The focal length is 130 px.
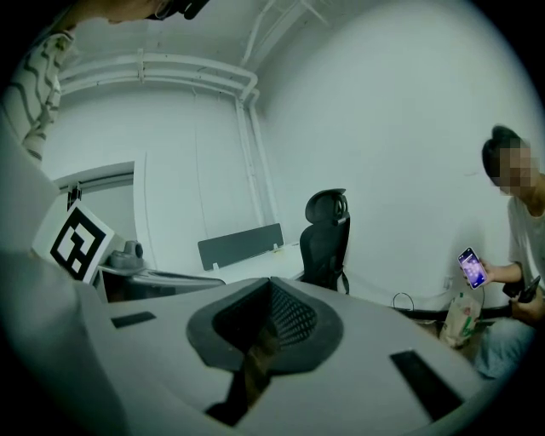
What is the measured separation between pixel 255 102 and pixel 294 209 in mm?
1646

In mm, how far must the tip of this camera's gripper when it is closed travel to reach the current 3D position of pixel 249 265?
911

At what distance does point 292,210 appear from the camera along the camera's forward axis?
1.442 m

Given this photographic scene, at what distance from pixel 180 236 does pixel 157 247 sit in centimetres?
20.5

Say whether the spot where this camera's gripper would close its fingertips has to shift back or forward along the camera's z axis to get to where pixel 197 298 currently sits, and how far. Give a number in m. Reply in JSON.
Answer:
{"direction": "back", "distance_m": 0.048}

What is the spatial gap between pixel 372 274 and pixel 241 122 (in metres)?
2.097

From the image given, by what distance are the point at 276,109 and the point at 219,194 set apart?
130.1 centimetres

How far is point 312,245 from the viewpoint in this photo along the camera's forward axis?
0.580 meters

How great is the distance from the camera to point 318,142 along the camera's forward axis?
1.072m

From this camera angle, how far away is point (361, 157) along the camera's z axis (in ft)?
2.700

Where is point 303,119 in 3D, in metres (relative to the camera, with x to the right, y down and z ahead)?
(0.340, -0.990, 1.130)

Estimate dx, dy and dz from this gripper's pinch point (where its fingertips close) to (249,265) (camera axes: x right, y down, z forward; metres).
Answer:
(-0.149, 0.322, 0.833)

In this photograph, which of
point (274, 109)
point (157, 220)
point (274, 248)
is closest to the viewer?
point (157, 220)

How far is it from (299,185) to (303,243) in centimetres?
89.4

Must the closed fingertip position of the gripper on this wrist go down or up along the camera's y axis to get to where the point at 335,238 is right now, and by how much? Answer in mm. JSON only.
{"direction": "down", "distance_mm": 88}

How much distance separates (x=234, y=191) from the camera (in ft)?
4.108

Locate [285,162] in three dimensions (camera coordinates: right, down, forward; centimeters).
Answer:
(17.4, -61.3, 140.8)

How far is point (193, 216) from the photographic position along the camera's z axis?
3.293 ft

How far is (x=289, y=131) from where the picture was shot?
129.1cm

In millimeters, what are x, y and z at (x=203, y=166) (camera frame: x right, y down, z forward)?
(-632, -470, 1110)

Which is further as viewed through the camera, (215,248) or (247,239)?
(247,239)

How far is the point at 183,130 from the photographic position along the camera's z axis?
1.018m

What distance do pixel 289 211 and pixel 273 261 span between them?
687 millimetres

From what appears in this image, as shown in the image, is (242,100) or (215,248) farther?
(242,100)

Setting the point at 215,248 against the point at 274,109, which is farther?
the point at 274,109

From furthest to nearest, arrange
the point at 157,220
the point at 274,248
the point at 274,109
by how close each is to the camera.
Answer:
the point at 274,109 > the point at 274,248 > the point at 157,220

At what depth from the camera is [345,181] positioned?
3.160 ft
